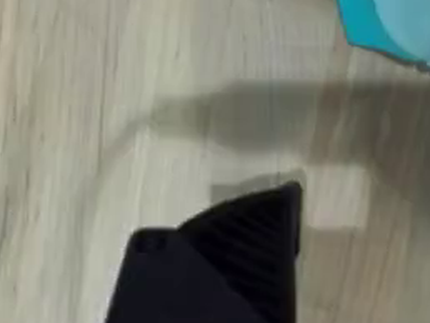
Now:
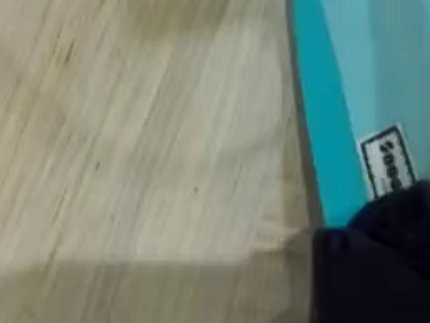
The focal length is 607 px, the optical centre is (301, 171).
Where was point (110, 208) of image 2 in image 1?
out of view
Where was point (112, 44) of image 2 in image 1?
out of view
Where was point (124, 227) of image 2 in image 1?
out of view
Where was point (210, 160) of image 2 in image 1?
out of view
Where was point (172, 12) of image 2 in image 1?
out of view
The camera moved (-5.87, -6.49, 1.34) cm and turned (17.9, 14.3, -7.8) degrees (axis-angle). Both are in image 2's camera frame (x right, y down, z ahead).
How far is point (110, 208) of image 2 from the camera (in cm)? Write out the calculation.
Same point in image 1: out of view, so can't triangulate
Depth ≈ 24.7 cm
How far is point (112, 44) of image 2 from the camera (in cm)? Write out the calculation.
Same point in image 1: out of view, so can't triangulate
Depth ≈ 26.4 cm
